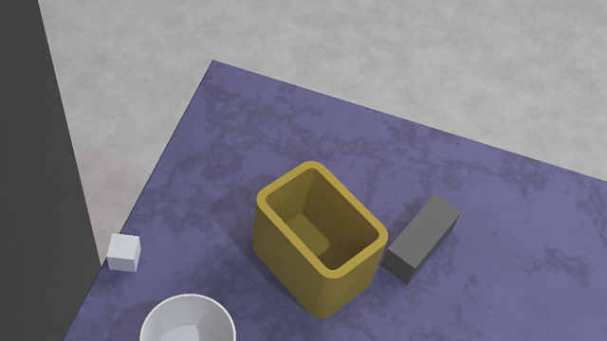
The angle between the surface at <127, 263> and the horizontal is 89°.
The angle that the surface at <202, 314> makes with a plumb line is 2°.
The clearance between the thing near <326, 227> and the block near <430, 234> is 0.5 inches.
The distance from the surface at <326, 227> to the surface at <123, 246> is 7.8 inches.
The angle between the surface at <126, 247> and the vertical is 90°.
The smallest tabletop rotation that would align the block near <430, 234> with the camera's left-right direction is 51°.
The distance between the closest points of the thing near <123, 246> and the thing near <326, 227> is 4.2 inches.
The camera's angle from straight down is 35°.
